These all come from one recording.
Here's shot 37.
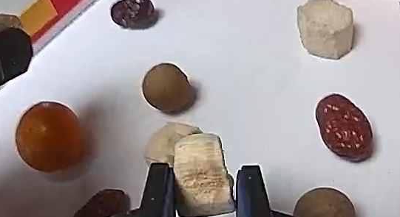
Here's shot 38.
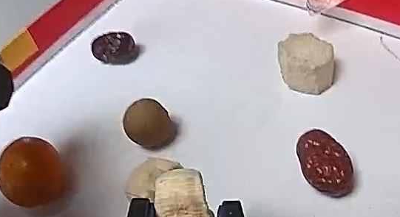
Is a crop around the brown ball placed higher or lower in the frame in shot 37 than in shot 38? Higher.
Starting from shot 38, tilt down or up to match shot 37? Down.
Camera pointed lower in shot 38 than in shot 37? No.
